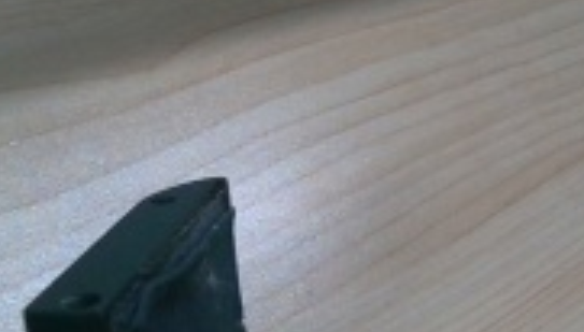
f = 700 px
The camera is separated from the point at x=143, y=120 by 6.5 inches.
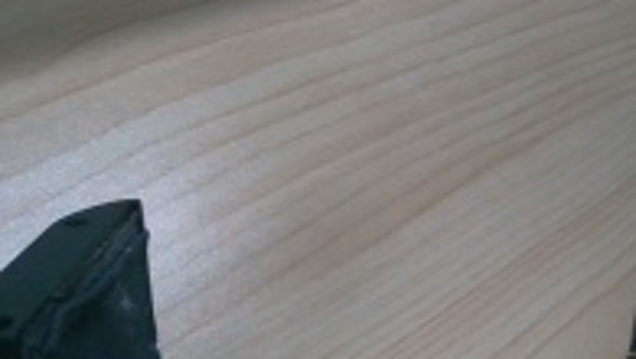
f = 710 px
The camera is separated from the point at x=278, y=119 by 7.2 inches.
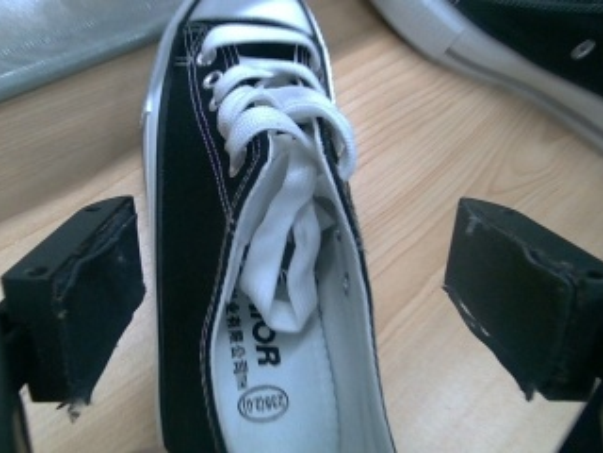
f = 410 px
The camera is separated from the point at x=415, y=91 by 10.5 inches.
